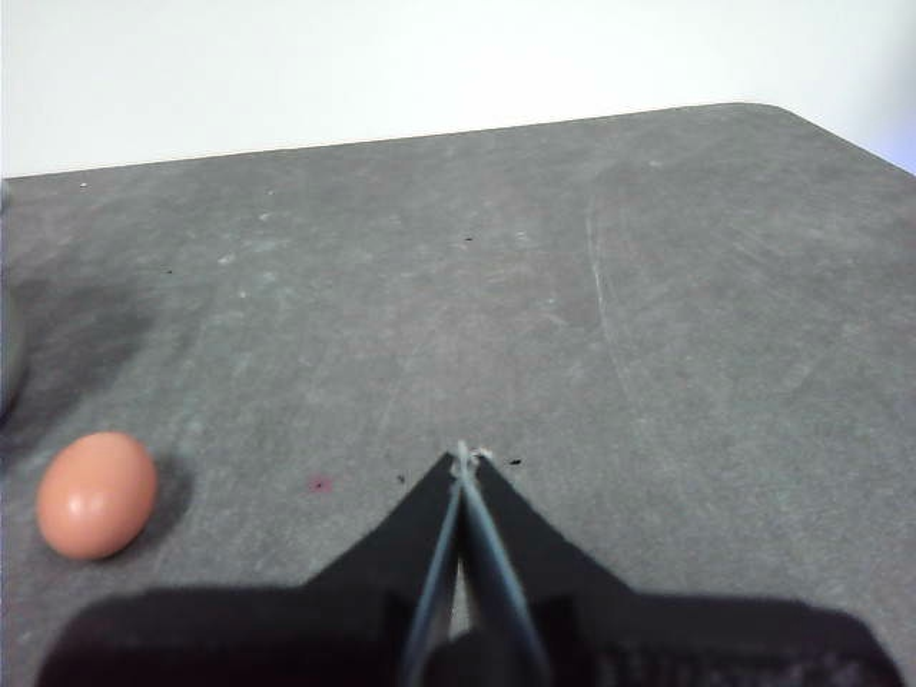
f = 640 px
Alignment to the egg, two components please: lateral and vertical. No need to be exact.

Move the gripper 144 mm left and 73 mm down.

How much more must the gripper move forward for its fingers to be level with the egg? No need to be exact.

Still 98 mm.

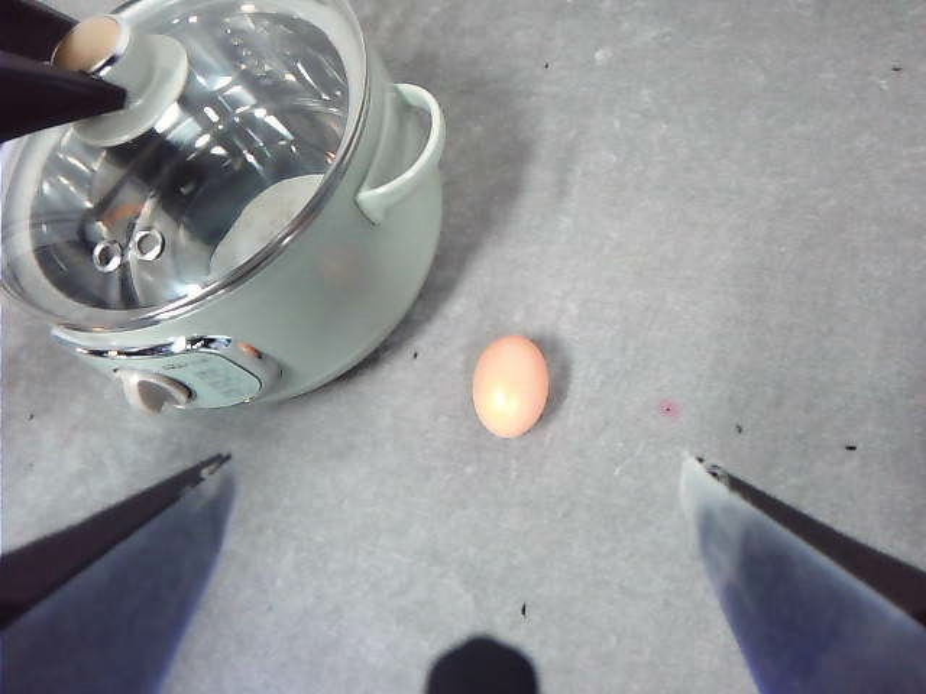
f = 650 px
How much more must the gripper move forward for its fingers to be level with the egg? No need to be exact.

Still 206 mm.

